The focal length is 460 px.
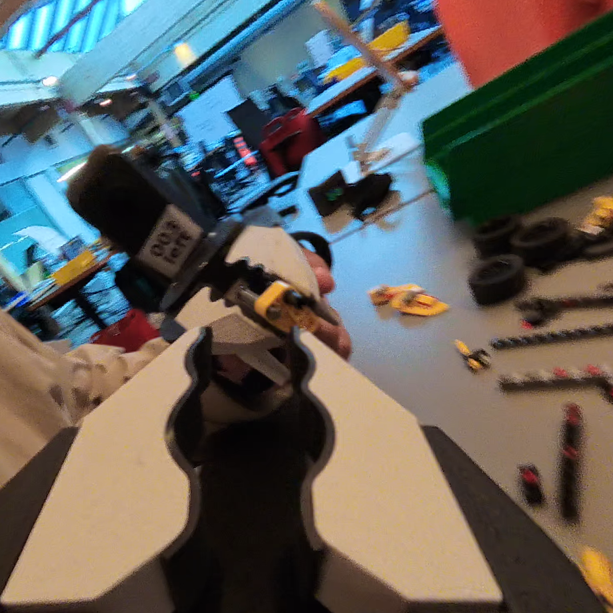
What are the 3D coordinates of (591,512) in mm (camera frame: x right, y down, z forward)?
(131, 100, 219)

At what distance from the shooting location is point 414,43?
9.240 feet

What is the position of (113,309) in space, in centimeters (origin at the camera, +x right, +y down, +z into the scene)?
(-184.5, 7.5, 418.2)

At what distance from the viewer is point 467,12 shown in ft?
2.809

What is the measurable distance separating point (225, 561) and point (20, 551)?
0.769 feet

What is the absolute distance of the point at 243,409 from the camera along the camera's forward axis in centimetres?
36.5

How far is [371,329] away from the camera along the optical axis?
47.5 centimetres

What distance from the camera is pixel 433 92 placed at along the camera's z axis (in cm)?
144.1

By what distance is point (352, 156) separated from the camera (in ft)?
4.207

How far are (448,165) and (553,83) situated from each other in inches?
10.00

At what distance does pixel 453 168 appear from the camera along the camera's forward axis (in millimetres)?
496

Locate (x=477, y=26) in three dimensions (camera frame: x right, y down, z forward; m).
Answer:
(0.256, -0.422, 0.848)

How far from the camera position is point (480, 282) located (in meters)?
0.405

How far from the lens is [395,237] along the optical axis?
66.4cm
